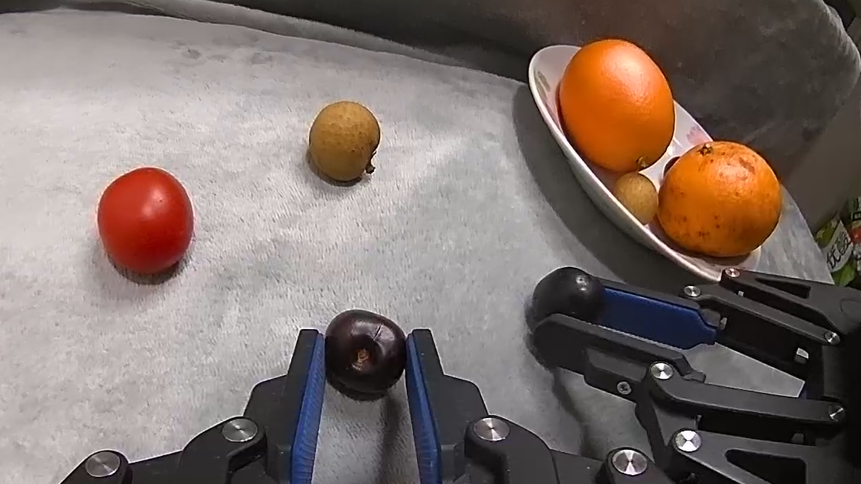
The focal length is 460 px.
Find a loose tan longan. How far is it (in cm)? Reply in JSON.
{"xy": [343, 141], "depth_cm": 16.5}
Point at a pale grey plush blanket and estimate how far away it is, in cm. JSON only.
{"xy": [4, 401], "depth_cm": 9.3}
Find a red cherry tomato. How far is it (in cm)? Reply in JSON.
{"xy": [145, 219], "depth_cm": 12.2}
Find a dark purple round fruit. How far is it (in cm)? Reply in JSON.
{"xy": [365, 360], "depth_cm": 11.8}
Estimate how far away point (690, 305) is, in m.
0.131
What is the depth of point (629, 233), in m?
0.195
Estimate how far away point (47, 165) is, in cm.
14.4
